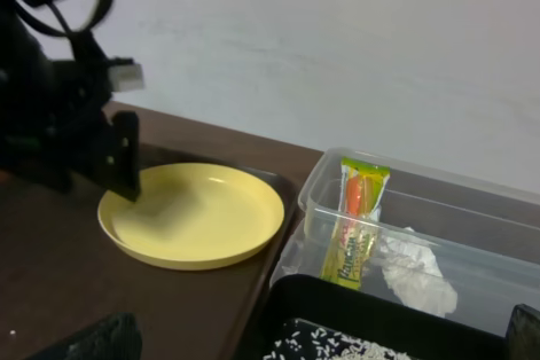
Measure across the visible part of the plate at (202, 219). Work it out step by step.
Real size ≈ 18.0 cm
Opposite edges: (99, 216), (283, 216)
Apparent size = 283 - 99 = 184 px
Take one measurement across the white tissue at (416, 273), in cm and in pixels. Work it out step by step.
Real size ≈ 4.5 cm
Opposite edges: (391, 289), (436, 262)
Apparent size = √((436 - 391)² + (289 - 262)²) = 52 px
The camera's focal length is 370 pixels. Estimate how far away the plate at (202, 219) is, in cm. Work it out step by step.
Distance from the camera = focal length · real size / apparent size = 370 · 18.0 / 184 = 36.2 cm
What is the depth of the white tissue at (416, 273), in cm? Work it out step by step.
Distance from the camera = focal length · real size / apparent size = 370 · 4.5 / 52 = 32.0 cm
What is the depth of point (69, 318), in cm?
27.5
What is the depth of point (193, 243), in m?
0.363
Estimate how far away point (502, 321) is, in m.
0.330
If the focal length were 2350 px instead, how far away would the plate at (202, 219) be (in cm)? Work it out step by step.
Distance from the camera = focal length · real size / apparent size = 2350 · 18.0 / 184 = 229.9 cm
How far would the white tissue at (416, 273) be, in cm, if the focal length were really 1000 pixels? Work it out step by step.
Distance from the camera = focal length · real size / apparent size = 1000 · 4.5 / 52 = 86.5 cm
